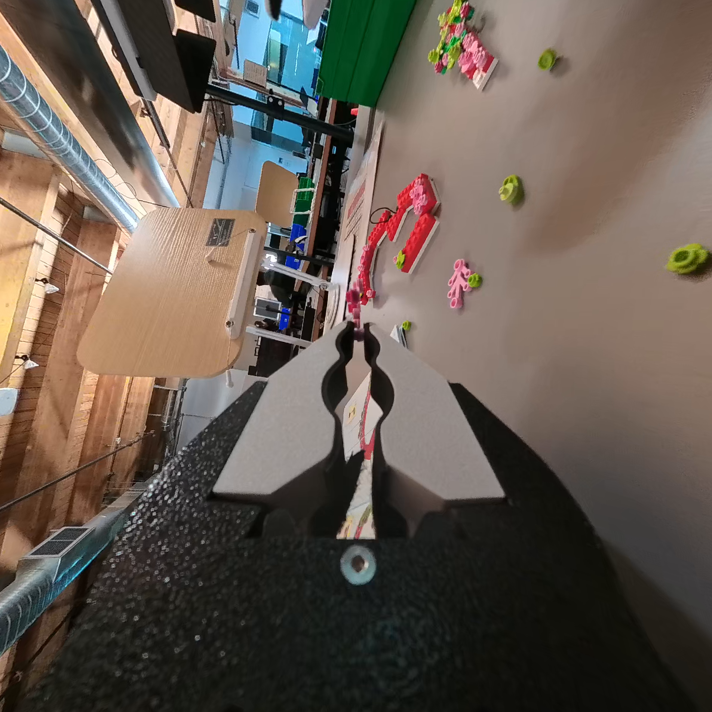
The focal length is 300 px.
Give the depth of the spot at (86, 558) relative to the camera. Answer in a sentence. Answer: Along the camera's viewing axis, the spot at (86, 558) is 366 cm out.
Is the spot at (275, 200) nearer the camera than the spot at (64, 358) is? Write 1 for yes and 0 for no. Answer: 1
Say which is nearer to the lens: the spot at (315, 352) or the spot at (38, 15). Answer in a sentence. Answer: Comparing the spot at (315, 352) with the spot at (38, 15), the nearer to the camera is the spot at (315, 352).
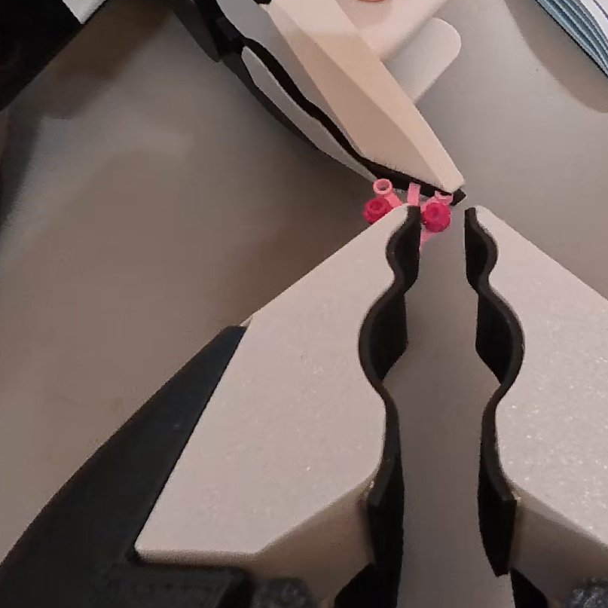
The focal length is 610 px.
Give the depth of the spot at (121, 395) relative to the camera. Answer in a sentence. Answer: Along the camera's viewing axis, the spot at (121, 395) is 23 cm out.
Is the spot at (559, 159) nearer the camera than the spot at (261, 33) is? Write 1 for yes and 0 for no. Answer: 0
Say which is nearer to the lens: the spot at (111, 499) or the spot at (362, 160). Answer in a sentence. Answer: Comparing the spot at (111, 499) with the spot at (362, 160), the nearer to the camera is the spot at (111, 499).
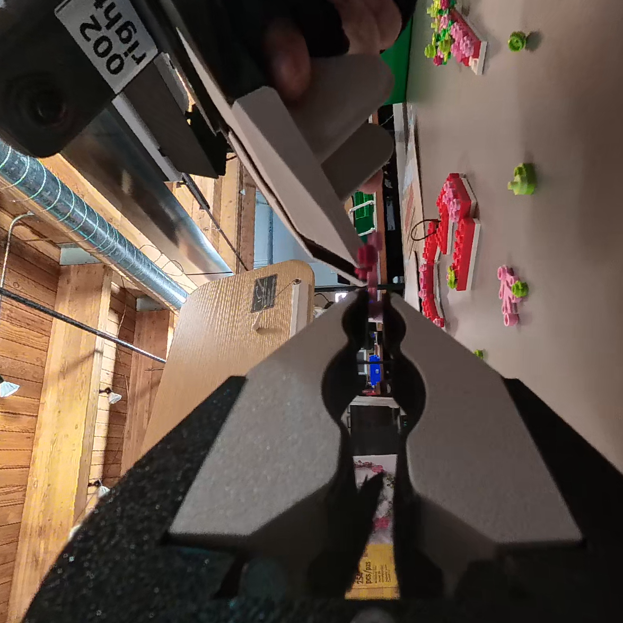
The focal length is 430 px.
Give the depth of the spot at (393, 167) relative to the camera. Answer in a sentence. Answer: Along the camera's viewing axis, the spot at (393, 167) is 220 cm out.
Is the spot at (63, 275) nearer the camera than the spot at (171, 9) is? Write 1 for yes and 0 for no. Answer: 0
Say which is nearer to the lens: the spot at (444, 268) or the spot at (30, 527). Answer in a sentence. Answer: Comparing the spot at (444, 268) with the spot at (30, 527), the nearer to the camera is the spot at (444, 268).
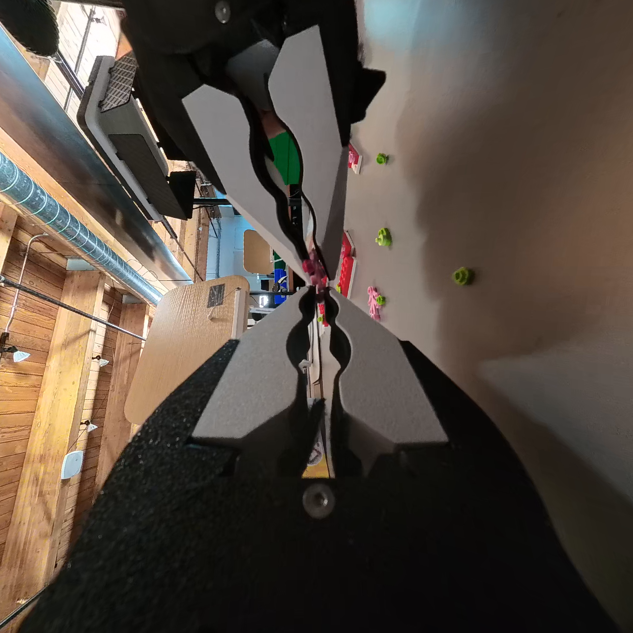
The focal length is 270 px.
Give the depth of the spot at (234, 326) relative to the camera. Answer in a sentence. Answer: Along the camera's viewing axis, the spot at (234, 326) is 55 cm out.
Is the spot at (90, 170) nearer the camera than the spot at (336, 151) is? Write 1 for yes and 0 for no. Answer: 0
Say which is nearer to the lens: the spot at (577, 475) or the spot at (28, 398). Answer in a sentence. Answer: Comparing the spot at (577, 475) with the spot at (28, 398), the nearer to the camera is the spot at (577, 475).
